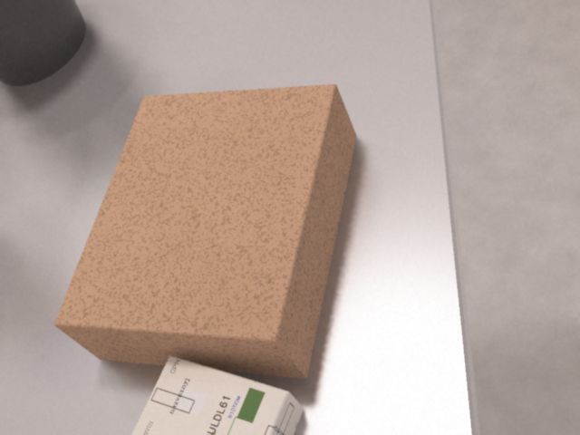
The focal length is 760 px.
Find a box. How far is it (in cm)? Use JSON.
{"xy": [217, 232], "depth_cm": 42.8}
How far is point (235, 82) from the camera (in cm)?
57.1
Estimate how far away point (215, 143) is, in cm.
46.7
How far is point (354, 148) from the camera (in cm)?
49.9
